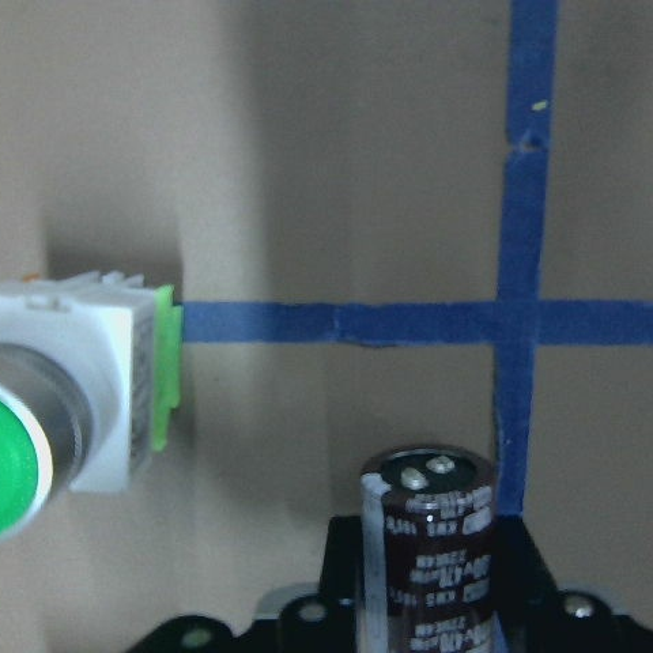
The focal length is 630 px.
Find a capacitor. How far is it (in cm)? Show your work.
Location: (427, 495)
Edges: (364, 548), (492, 549)
Apparent size = sqrt((492 - 364)^2 + (549 - 548)^2) = 128 px
Physical size ≈ 2.8 cm
Distance from the camera = focal length * physical size / apparent size = 630 * 2.8 / 128 = 13.8 cm
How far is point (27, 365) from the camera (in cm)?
9.9
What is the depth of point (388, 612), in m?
0.136
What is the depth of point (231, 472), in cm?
15.5
